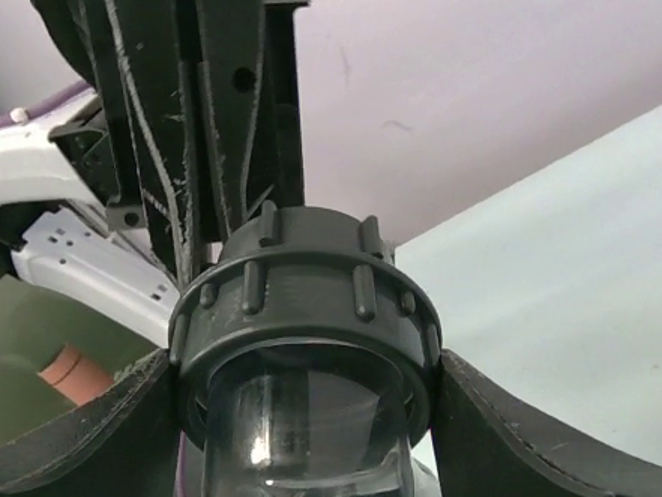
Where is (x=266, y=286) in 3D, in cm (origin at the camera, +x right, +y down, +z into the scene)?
(-1.5, 0.9, 13.2)

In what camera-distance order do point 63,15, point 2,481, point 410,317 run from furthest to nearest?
point 63,15 → point 410,317 → point 2,481

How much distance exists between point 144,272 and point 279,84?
0.335m

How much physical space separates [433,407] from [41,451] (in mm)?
86

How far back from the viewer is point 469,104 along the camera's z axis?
0.704m

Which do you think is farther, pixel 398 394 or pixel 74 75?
pixel 74 75

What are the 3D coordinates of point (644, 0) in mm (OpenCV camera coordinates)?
(321, -253, 625)

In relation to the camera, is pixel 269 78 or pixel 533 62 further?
pixel 533 62

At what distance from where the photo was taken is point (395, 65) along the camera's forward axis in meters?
0.687

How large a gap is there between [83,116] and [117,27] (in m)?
0.198

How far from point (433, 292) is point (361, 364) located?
0.519 m

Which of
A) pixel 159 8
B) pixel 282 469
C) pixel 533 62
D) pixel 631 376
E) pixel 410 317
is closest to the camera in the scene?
pixel 282 469

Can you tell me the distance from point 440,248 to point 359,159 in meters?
0.159

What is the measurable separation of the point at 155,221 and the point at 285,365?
0.407 ft

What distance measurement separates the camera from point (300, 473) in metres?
0.118

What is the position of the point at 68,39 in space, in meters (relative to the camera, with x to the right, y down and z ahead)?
(-0.134, -0.106, 0.300)

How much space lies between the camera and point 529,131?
2.338ft

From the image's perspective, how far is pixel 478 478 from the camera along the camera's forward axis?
4.04 inches

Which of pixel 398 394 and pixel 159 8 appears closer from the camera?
pixel 398 394

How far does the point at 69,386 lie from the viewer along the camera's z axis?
2.906 ft

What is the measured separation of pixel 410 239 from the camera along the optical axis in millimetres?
818

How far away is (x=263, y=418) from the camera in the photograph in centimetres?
12.3

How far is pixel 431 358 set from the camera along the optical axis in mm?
136
